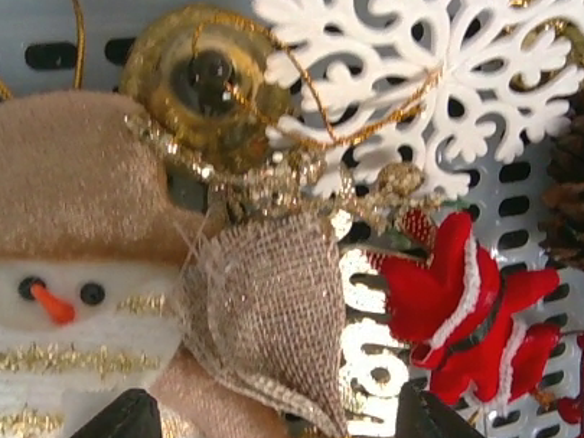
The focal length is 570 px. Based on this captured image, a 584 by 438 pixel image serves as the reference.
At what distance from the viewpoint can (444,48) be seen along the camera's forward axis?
113 millimetres

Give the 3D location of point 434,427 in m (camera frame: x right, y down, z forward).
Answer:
(0.020, 0.029, 0.078)

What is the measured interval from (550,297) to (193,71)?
0.417 ft

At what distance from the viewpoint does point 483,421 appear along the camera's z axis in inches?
6.47

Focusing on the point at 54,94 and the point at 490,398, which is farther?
the point at 490,398

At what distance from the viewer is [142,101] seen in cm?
11.2

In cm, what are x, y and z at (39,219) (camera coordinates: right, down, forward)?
(-4.8, 0.0, 10.6)

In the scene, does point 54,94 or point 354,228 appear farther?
point 354,228

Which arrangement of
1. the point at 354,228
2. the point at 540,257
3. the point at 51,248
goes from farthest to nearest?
1. the point at 540,257
2. the point at 354,228
3. the point at 51,248

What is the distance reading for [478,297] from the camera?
0.13m

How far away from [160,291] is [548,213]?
109mm

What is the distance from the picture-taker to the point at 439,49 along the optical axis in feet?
0.37

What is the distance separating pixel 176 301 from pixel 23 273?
3.3cm

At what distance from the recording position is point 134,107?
0.11 metres

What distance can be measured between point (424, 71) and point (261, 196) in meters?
0.04

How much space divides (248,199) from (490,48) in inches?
2.29

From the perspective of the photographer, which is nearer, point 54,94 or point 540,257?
point 54,94

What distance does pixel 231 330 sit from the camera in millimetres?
114

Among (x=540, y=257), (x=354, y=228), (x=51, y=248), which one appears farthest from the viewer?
(x=540, y=257)

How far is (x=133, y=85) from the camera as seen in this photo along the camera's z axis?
114 millimetres

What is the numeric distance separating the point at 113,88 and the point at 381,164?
61 millimetres

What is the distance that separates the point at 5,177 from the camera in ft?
0.34

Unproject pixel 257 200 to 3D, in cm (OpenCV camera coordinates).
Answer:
(-0.7, -0.4, 11.5)
